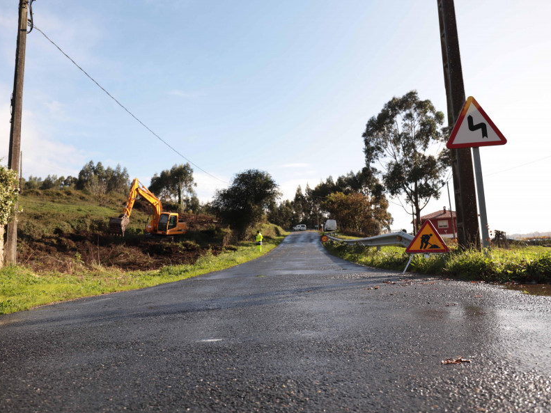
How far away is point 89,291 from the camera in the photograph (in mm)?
8877

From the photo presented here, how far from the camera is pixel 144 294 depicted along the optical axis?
7.71 metres

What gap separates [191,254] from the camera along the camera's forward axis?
2473 cm

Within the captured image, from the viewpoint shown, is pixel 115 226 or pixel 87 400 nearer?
pixel 87 400

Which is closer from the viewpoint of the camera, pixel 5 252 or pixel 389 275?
pixel 389 275

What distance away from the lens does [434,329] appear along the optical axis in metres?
3.59

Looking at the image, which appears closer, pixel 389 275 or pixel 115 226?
pixel 389 275

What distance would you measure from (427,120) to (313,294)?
122 feet

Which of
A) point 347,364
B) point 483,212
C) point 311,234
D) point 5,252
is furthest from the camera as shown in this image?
point 311,234

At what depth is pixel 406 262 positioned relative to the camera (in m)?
10.7

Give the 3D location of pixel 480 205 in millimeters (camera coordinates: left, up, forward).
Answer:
(-4154, 12, 7573)

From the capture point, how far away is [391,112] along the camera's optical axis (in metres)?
40.2

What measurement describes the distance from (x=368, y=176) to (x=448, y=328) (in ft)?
133

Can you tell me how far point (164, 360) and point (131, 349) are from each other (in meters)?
0.58

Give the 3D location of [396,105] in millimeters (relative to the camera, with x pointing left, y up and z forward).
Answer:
(-13060, 10895, 39897)

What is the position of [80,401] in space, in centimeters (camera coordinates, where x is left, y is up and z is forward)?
(121, -121, 222)

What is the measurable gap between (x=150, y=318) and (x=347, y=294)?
3087 mm

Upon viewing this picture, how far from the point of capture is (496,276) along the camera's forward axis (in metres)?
6.77

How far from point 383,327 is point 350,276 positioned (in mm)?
5353

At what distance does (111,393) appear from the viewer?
91.9 inches

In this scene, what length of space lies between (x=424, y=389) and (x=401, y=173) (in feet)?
130

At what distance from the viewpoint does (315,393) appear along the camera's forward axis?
222cm

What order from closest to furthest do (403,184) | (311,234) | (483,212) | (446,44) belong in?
(483,212) → (446,44) → (403,184) → (311,234)
